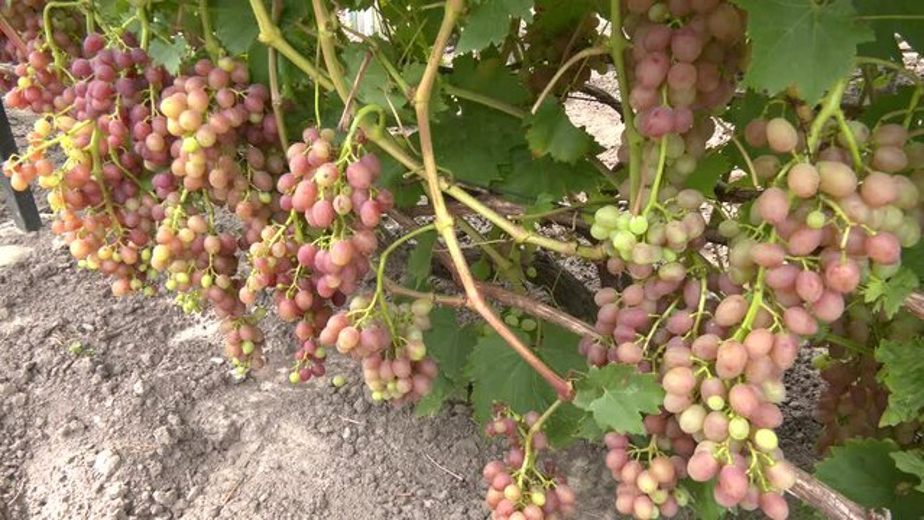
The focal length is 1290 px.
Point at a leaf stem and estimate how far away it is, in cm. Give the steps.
Location: (564, 70)
Edge pixels: (529, 110), (603, 46)
Size in pixels = √((603 - 529)² + (110 - 46)²) = 98 px
Physical size ≈ 8.6 cm
Distance = focal length × physical size / size in pixels = 1290 × 8.6 / 98 = 113.2 cm
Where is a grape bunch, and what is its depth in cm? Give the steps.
Location: (385, 345)
Edge pixels: (349, 306), (428, 392)
Size in pixels = √((428 - 349)² + (392 - 306)²) = 117 px
Physical size ≈ 11.0 cm
Distance = focal length × physical size / size in pixels = 1290 × 11.0 / 117 = 121.3 cm
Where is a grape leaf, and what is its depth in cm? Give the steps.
Location: (516, 373)
Edge pixels: (472, 392), (576, 345)
Size in pixels = √((576 - 472)² + (392 - 345)²) = 114 px
Physical size ≈ 12.3 cm
Distance = focal length × physical size / size in pixels = 1290 × 12.3 / 114 = 139.2 cm
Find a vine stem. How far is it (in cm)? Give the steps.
Location: (519, 230)
Edge pixels: (441, 188), (602, 259)
Size in pixels = √((602 - 441)² + (259 - 188)²) = 176 px
Physical size ≈ 15.9 cm
Distance = focal length × physical size / size in pixels = 1290 × 15.9 / 176 = 116.5 cm
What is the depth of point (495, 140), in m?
1.462
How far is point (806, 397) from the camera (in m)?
1.846
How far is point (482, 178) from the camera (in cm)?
142.9
